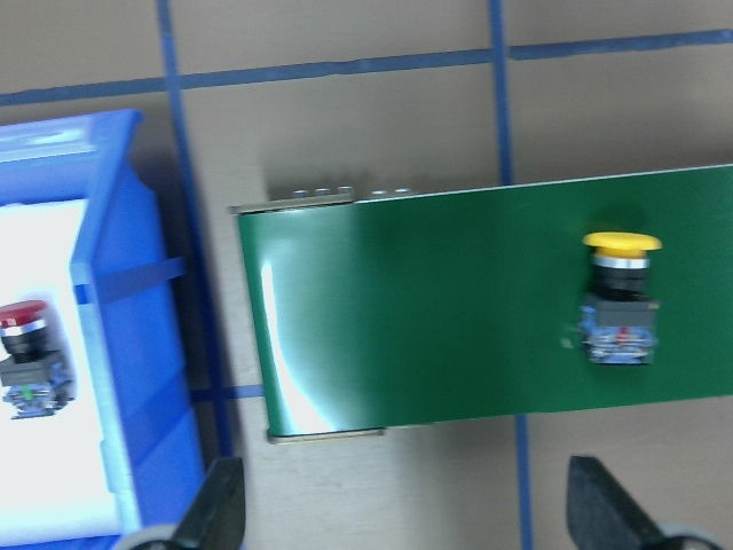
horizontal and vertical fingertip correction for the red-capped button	left: 248 millimeters and up: 10 millimeters
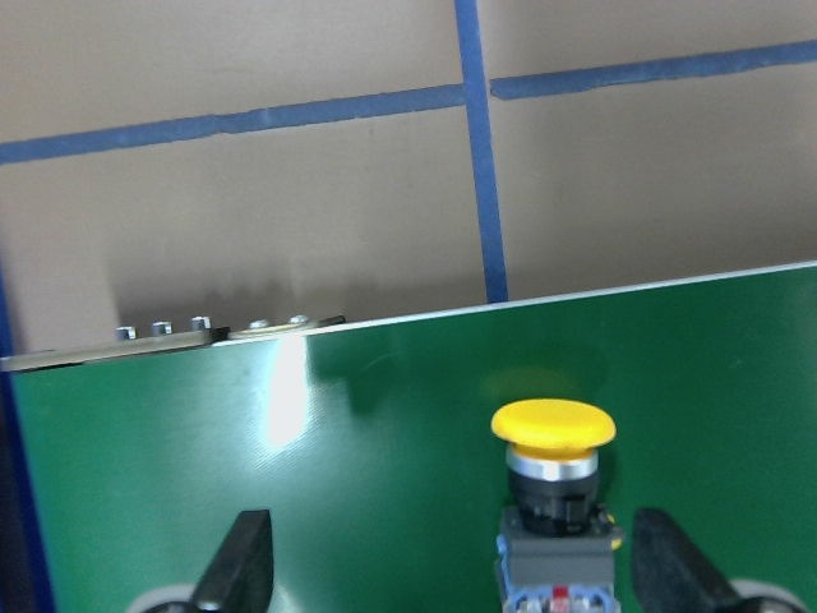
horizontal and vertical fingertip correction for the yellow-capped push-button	right: 33 millimeters and up: 14 millimeters
